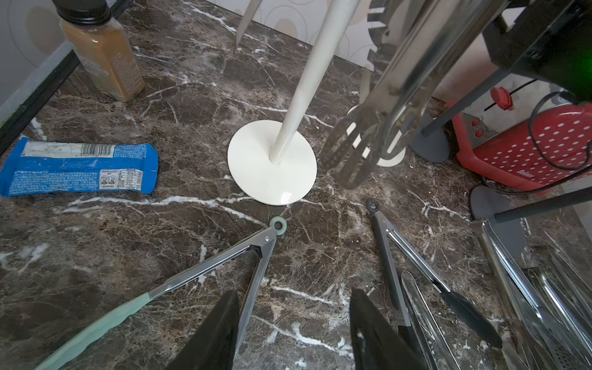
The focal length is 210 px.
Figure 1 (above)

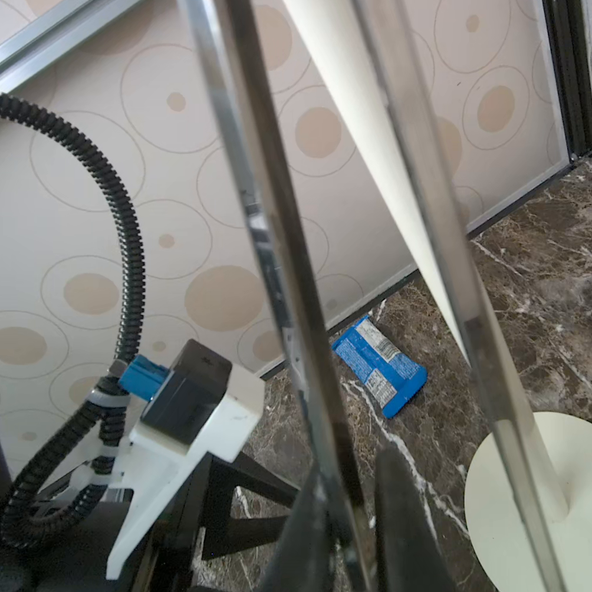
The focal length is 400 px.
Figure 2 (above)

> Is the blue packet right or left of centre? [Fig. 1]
left
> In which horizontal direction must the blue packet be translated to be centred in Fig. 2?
left
